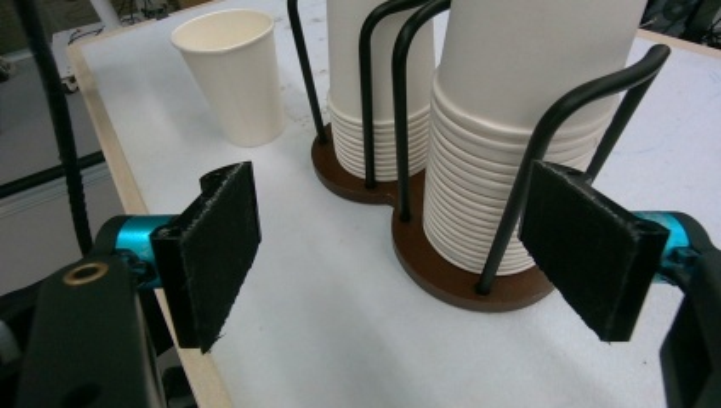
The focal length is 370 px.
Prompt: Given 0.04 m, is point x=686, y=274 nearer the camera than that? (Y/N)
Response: N.

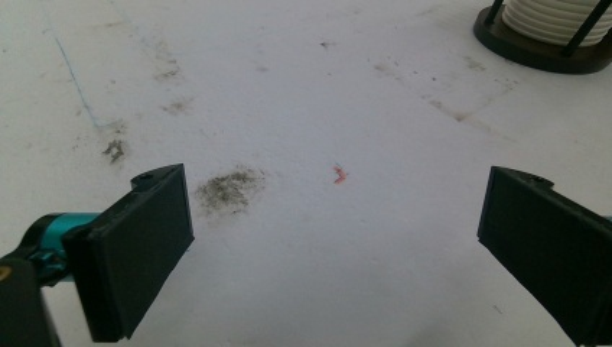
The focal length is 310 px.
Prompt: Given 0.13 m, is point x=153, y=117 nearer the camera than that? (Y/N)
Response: N.

